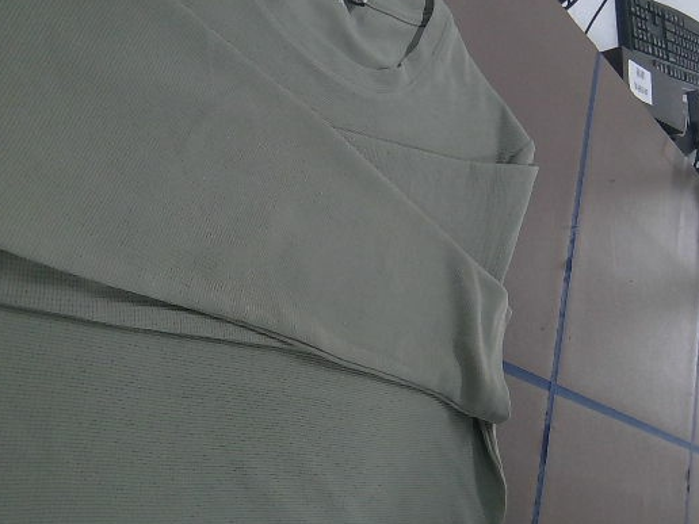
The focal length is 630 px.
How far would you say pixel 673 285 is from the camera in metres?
0.88

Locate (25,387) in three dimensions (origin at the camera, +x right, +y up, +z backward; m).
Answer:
(-0.154, -0.060, -0.295)

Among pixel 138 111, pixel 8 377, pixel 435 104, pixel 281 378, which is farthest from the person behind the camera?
pixel 435 104

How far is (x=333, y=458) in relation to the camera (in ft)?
1.40

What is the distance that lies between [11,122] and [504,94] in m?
0.45

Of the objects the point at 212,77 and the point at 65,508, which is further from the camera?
the point at 212,77

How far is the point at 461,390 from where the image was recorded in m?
0.52

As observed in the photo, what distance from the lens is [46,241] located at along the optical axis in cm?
30.1

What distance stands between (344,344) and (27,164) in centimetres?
23.0

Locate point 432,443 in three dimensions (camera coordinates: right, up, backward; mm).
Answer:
(66, -145, -502)

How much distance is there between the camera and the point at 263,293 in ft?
1.29

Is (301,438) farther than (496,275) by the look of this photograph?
No

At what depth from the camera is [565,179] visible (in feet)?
2.22

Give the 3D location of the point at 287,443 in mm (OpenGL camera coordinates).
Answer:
(-39, -116, -401)

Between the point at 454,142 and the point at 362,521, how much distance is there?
31.4cm

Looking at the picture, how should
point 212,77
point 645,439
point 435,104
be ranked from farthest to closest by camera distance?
point 645,439, point 435,104, point 212,77

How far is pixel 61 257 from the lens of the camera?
30.5 cm

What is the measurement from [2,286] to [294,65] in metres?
0.23

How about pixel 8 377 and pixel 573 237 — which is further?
pixel 573 237

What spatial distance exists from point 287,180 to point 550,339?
14.08 inches

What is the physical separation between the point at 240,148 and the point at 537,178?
0.36 m

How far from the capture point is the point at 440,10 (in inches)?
20.74

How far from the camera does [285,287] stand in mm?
404
